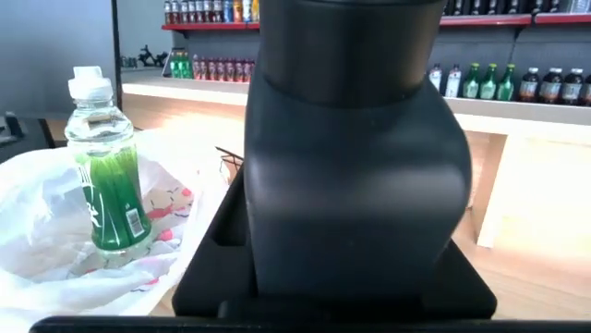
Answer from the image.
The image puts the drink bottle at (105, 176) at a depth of 35 cm.
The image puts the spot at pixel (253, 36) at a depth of 209 cm.
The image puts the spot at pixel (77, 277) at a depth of 35 cm.
